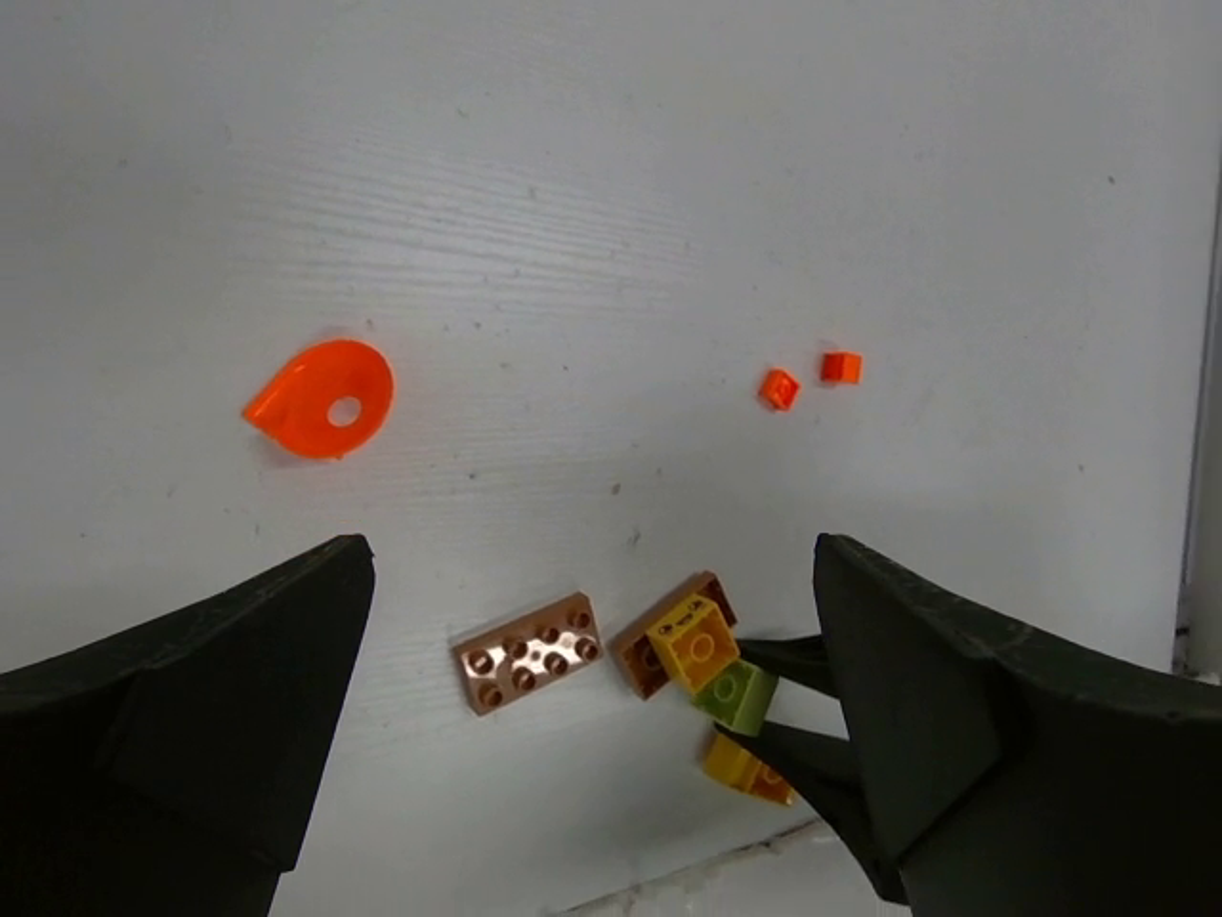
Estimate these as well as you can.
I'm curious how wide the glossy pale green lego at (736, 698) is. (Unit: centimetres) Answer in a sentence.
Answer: Side to side, the width of the glossy pale green lego at (736, 698) is about 2.9 cm.
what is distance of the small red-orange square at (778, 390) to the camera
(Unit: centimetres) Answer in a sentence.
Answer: From the lens, the small red-orange square at (778, 390) is about 38.7 cm away.
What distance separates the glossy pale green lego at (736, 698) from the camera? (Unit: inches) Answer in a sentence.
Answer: From where the picture was taken, the glossy pale green lego at (736, 698) is about 13.9 in away.
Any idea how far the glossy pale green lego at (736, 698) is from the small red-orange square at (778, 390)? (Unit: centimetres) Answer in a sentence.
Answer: The straight-line distance between the glossy pale green lego at (736, 698) and the small red-orange square at (778, 390) is 15.5 cm.
